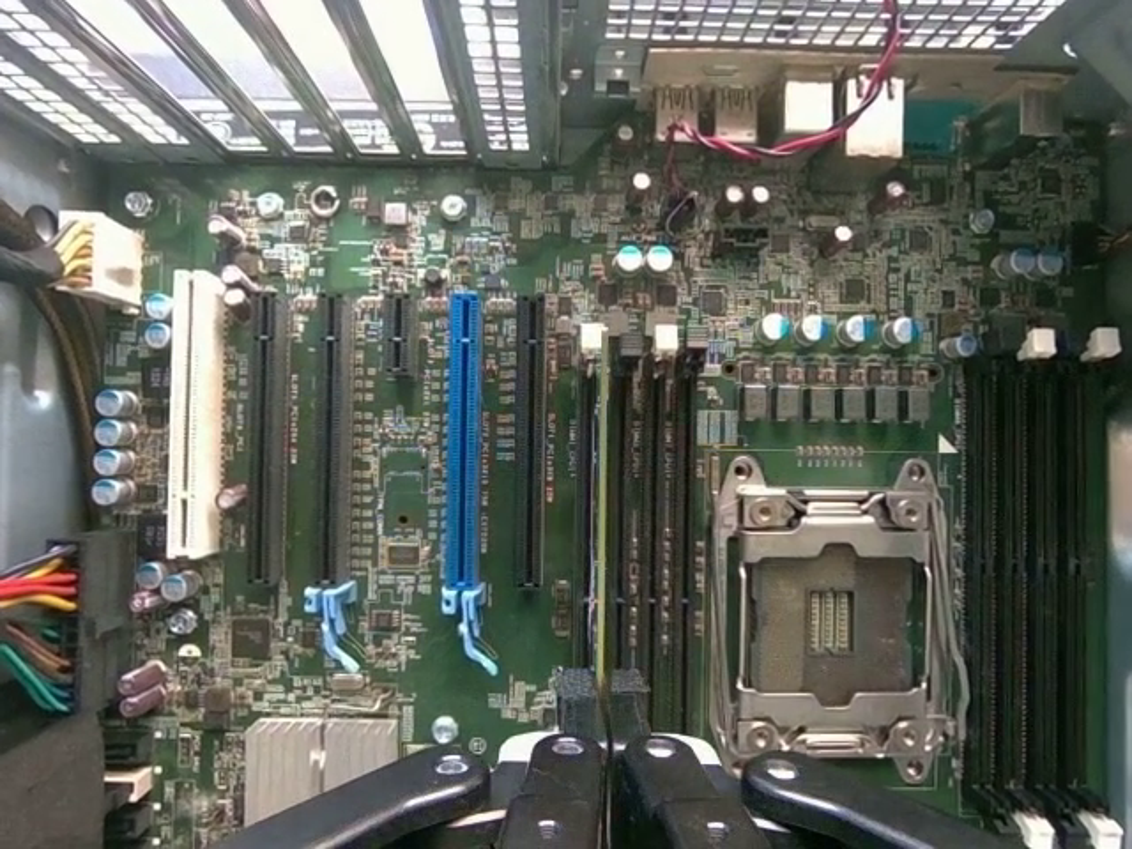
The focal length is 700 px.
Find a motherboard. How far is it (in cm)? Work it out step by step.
Location: (736, 432)
Endpoints: (98, 498), (1101, 458)
Size in the image = √((1101 − 98)² + (498 − 458)²) = 1004 px
Physical size ≈ 32.0 cm
Depth = focal length × physical size ÷ size in the image = 700 × 32.0 ÷ 1004 = 22.3 cm
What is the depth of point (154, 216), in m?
0.222
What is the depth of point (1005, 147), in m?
0.214
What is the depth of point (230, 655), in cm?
22.0
